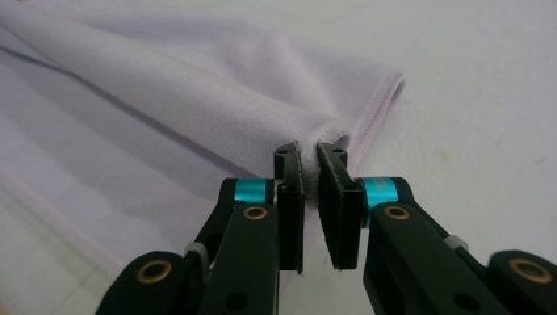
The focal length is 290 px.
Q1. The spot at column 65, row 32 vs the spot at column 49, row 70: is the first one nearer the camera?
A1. Yes

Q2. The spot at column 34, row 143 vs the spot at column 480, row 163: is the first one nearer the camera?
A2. No

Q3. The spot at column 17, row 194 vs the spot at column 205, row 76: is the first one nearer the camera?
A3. No

